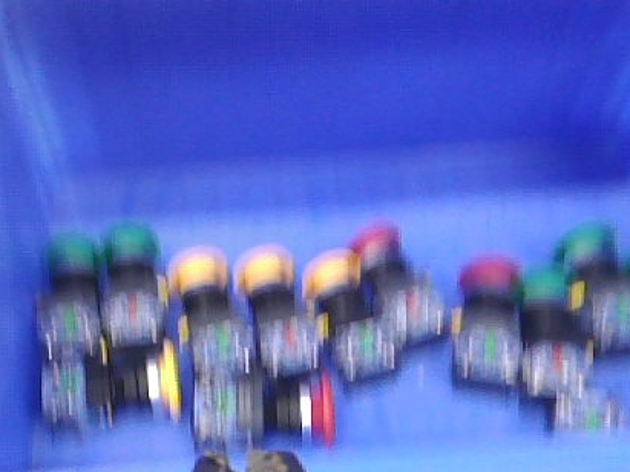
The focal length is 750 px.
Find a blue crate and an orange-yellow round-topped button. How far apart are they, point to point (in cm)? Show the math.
Blue crate: at (491, 126), depth ≈ 52.6 cm
Orange-yellow round-topped button: at (265, 264), depth ≈ 45.6 cm
Offset across the image ≈ 18.9 cm
Depth offset = 52.6 − 45.6 = 7.0 cm
Total distance = √(offset across the image² + depth offset²) = √(18.9² + 7.0²) = 20.2 cm
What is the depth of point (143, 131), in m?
0.506
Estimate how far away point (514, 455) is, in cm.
24.6
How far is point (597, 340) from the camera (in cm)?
42.8
